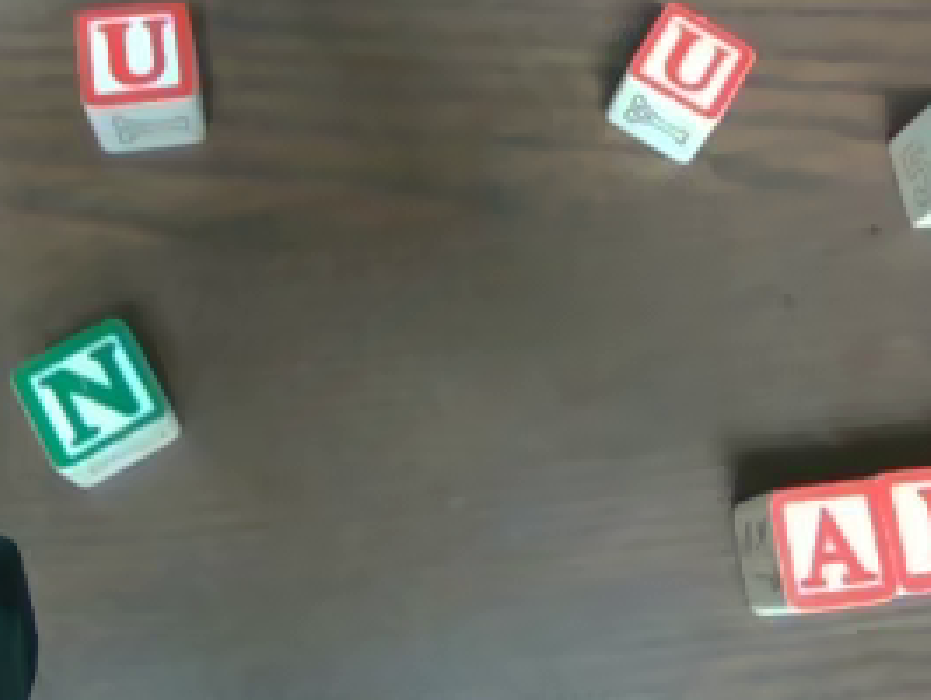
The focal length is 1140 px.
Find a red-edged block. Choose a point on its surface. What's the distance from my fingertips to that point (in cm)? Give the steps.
Where the fingertips would meet: pixel (489, 605), depth ≈ 9.5 cm
Red-edged block: pixel (131, 43), depth ≈ 31.2 cm
Forward = object depth − fingertip depth = 31.2 − 9.5 = 21.7 cm
Right of the fingertips ≈ -10.0 cm
Down from the fingertips ≈ -7.7 cm
Straight-line distance = √(forward² + right² + down²) = √(21.7² + (-10.0)² + (-7.7)²) = 25.1 cm
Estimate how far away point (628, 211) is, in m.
0.348
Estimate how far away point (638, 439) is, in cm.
32.3
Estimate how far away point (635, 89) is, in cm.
33.5
